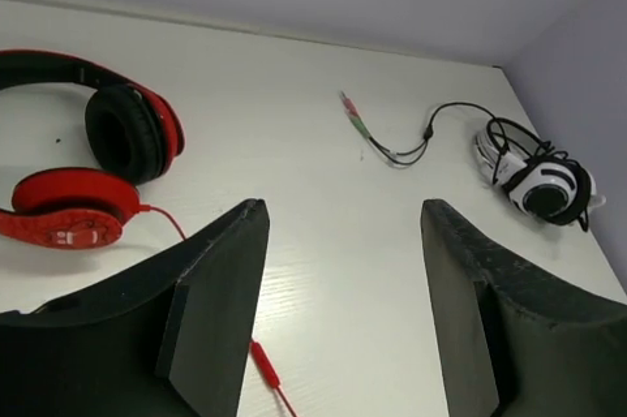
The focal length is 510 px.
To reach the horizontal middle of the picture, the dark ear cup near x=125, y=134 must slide right.
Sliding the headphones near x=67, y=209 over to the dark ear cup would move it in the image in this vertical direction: up.
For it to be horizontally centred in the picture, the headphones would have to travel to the right.
